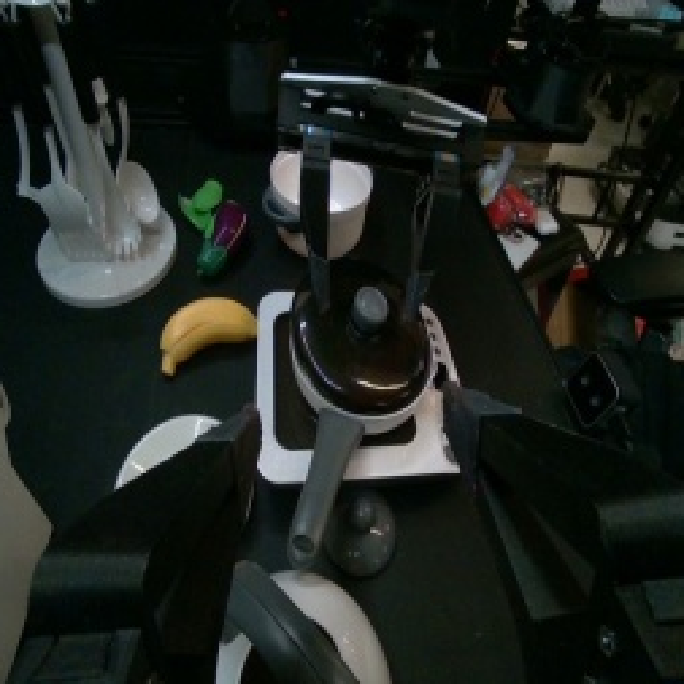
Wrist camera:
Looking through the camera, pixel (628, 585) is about 7.0 cm away.
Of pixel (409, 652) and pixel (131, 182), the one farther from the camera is pixel (131, 182).
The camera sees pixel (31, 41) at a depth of 32.1 cm.
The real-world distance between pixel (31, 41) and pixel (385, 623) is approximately 40.7 cm.
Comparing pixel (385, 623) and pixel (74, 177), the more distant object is pixel (74, 177).
